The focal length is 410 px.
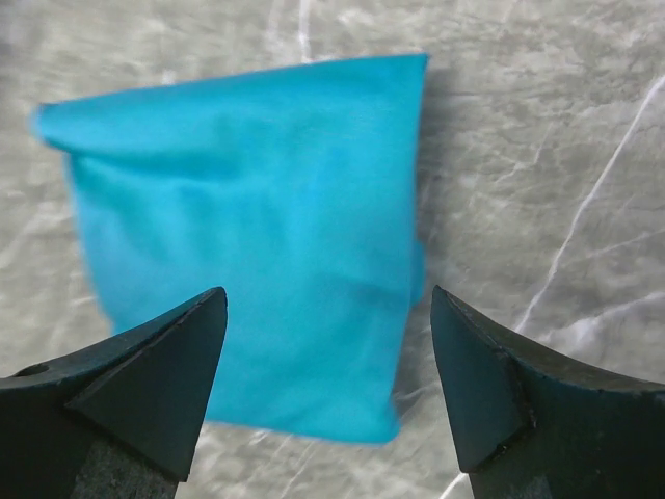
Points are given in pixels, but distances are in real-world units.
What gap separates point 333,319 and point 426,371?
67 millimetres

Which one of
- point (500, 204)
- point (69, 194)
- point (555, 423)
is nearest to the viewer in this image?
point (555, 423)

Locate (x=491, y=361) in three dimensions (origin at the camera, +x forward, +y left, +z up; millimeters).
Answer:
(86, -32, -24)

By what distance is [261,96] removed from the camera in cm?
20.4

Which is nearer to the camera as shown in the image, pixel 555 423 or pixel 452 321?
pixel 555 423

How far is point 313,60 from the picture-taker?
0.23 m

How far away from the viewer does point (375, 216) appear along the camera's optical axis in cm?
19.6

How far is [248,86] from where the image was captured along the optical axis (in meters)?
0.21

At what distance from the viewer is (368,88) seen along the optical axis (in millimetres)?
190

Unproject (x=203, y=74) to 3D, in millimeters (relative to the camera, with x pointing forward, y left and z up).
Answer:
(258, 88, 110)

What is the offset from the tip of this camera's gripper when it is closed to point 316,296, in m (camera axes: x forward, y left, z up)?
(0.064, 0.007, -0.007)

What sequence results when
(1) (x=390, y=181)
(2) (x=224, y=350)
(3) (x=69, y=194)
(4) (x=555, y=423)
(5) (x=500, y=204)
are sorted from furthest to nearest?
(3) (x=69, y=194) > (2) (x=224, y=350) > (5) (x=500, y=204) > (1) (x=390, y=181) > (4) (x=555, y=423)

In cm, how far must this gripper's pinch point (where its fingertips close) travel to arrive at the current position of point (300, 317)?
7.3

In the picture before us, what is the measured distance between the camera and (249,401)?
9.40 inches

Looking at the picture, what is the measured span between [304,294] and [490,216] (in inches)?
4.18

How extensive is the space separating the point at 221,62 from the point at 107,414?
0.23 m

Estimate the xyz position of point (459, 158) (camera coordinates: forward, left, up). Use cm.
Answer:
(21.6, -6.3, 4.7)

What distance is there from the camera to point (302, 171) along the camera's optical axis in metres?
0.21

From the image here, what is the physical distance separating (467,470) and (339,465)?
6.97 inches

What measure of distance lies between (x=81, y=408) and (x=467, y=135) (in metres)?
0.20

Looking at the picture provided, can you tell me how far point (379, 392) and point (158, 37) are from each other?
0.26m

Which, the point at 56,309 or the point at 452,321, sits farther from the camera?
the point at 56,309

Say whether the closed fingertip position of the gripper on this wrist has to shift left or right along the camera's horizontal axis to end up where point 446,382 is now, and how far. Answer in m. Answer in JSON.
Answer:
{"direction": "right", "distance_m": 0.038}

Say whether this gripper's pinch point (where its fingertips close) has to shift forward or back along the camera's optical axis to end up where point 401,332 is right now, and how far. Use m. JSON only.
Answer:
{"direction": "forward", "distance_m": 0.055}

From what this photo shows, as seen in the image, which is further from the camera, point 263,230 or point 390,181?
point 263,230

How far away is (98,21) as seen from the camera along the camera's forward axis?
0.28m

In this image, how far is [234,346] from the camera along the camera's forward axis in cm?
23.4
